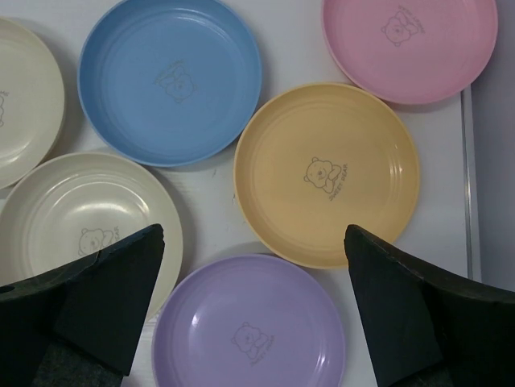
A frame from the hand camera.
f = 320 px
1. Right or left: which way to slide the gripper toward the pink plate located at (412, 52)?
right
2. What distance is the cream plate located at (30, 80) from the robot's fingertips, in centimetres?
36.1 centimetres
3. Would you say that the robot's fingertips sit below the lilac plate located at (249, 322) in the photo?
no
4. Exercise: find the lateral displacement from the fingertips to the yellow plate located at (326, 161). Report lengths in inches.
2.9 inches to the right
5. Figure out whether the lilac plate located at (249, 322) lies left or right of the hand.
left
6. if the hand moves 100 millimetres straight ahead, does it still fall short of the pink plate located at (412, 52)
yes
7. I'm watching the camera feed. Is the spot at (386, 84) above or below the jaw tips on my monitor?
above
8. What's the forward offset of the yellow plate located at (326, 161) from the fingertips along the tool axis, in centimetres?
17.3 centimetres
